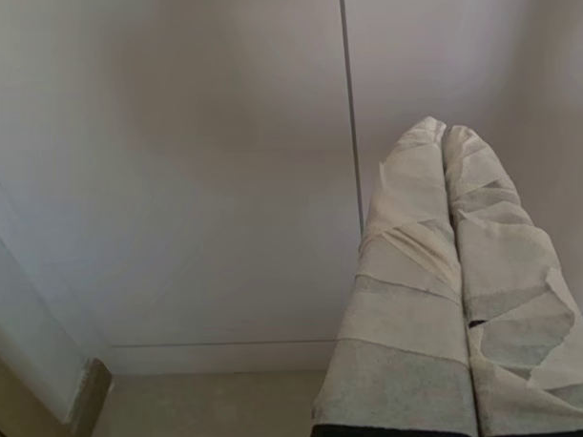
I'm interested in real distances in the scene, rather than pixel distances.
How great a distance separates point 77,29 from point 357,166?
336 millimetres

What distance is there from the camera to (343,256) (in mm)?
893

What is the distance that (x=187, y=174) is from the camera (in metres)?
0.791

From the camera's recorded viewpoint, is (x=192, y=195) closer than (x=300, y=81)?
No

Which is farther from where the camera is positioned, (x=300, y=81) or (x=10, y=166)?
(x=10, y=166)

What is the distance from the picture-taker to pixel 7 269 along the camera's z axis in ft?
2.965

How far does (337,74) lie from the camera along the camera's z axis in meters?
0.663

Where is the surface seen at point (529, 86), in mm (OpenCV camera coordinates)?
(259, -145, 652)

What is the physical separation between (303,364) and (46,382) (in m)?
0.403

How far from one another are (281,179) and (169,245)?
8.12 inches

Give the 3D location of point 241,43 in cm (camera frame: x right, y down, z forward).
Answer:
(-5.0, -17.9, 64.3)

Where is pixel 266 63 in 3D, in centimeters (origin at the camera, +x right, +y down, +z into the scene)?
(-2.6, -16.3, 65.9)

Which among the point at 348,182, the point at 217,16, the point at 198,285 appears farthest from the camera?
the point at 198,285

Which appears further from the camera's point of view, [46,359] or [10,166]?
[46,359]

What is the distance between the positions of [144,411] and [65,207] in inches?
18.19

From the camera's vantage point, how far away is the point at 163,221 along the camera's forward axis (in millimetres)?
859

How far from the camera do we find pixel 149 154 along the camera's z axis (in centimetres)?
76.8

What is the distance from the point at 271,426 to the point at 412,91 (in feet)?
2.214

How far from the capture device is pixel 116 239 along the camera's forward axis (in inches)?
35.01

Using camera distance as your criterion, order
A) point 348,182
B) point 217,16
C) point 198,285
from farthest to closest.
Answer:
1. point 198,285
2. point 348,182
3. point 217,16

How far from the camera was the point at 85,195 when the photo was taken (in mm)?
825

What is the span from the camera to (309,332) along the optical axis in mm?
1057

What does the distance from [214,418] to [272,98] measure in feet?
2.128
